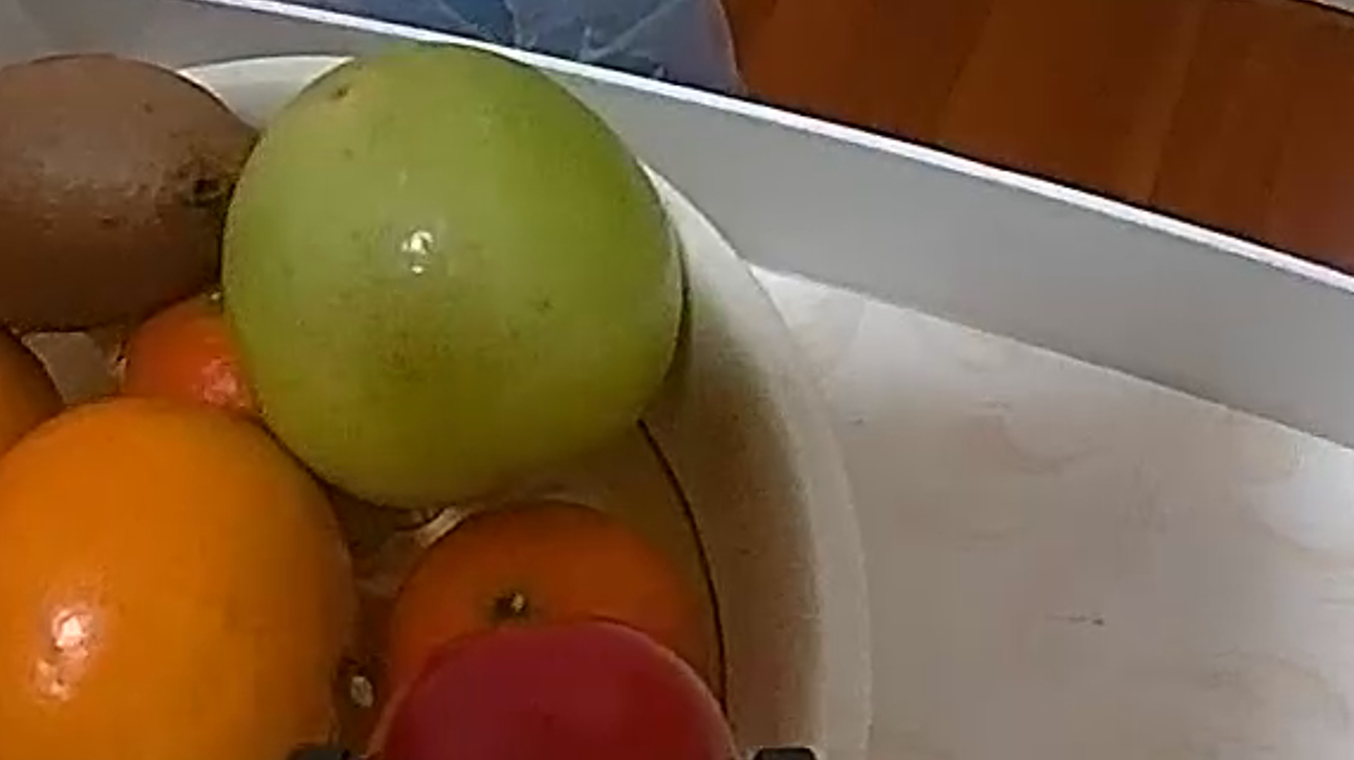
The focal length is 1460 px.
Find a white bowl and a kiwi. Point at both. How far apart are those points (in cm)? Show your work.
White bowl: at (739, 431), depth ≈ 17.4 cm
Kiwi: at (65, 195), depth ≈ 18.2 cm
Offset across the image ≈ 9.1 cm
Depth offset = 18.2 − 17.4 = 0.8 cm
Distance = √(offset across the image² + depth offset²) = √(9.1² + 0.8²) = 9.1 cm
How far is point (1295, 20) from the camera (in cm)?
109.8
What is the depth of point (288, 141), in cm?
16.3
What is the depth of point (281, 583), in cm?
15.7
